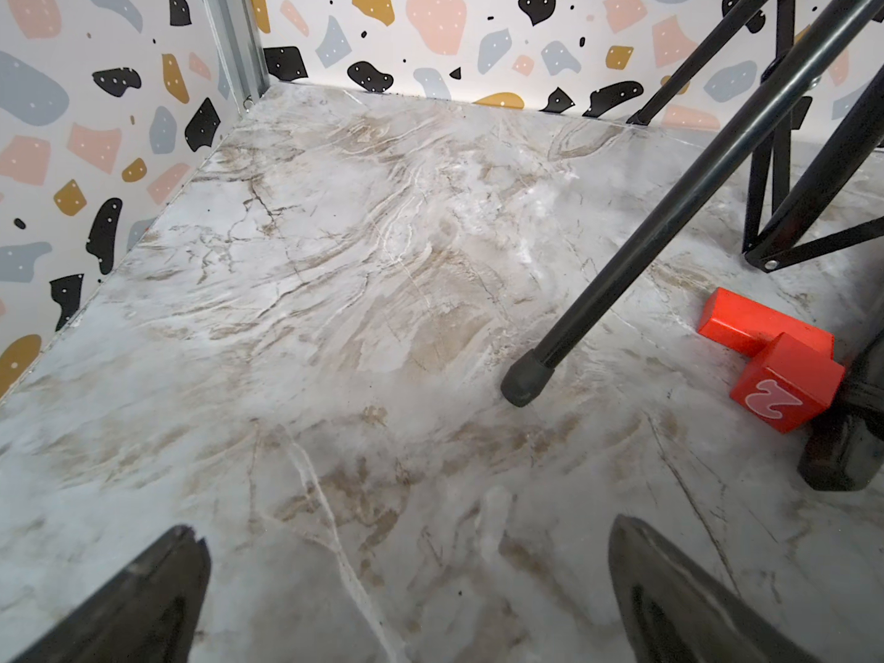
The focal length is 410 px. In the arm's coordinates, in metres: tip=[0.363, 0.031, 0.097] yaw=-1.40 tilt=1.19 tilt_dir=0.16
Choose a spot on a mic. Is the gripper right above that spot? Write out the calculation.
Mic: at (845, 438)
Spot straight below the gripper: (402, 606)
Offset right in the picture: about 0.194 m
Offset up in the picture: about 0.055 m
Picture right, in the arm's axes = (cos(yaw), sin(yaw)) = (cos(-1.40), sin(-1.40)) = (0.170, -0.985)
Picture up, in the arm's axes = (-sin(yaw), cos(yaw)) = (0.985, 0.170)
Move = offset right * picture right + offset up * picture up = 0.194 * (0.170, -0.985) + 0.055 * (0.985, 0.170) = (0.087, -0.182) m
Goal = tip + move = (0.363, 0.031) + (0.087, -0.182) = (0.450, -0.151) m
Distance to move = sqrt(0.087^2 + (-0.182)^2) = 0.202 m
Lined up (within 0.02 m)? 0.202 >= 0.02, so no
